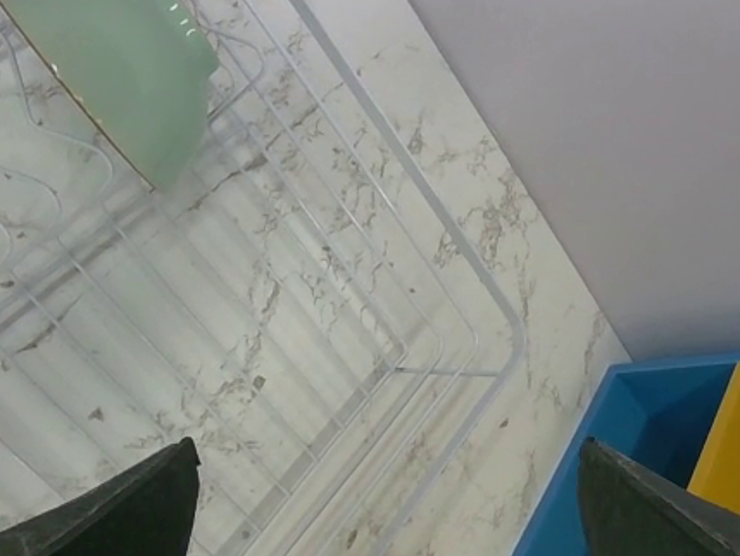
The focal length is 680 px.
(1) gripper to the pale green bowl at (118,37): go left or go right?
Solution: Left.
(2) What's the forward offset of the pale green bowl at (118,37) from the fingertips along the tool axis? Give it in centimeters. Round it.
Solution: 21 centimeters.
